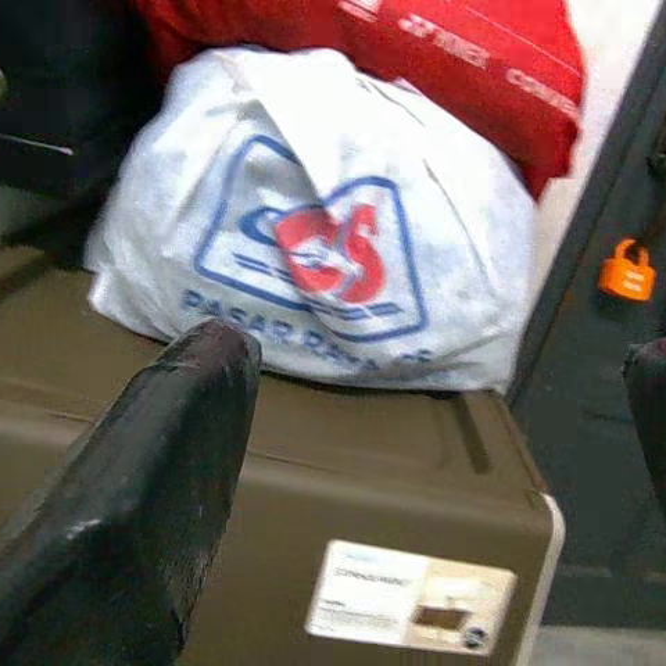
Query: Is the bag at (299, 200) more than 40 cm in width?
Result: no
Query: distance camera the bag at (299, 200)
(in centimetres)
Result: 34.8 cm
